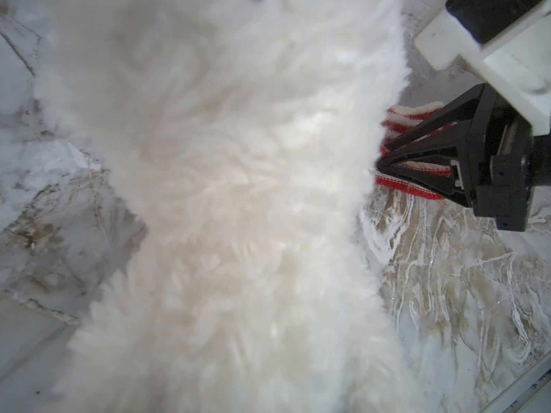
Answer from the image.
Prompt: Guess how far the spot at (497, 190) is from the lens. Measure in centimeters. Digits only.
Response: 16.7

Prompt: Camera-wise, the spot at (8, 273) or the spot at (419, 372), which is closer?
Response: spot at (8, 273)

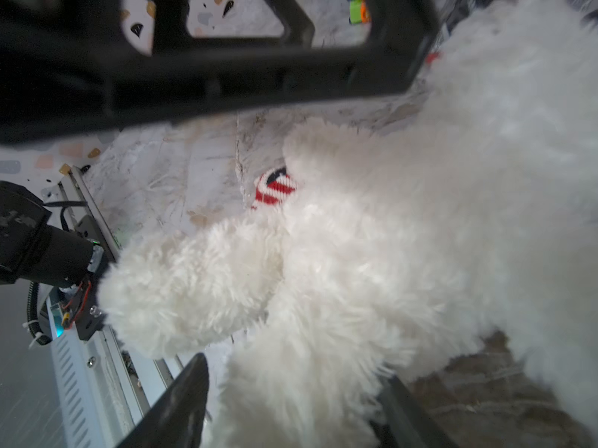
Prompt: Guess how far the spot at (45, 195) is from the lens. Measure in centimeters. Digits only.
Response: 50.7

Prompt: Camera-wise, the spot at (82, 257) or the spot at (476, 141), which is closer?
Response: spot at (476, 141)

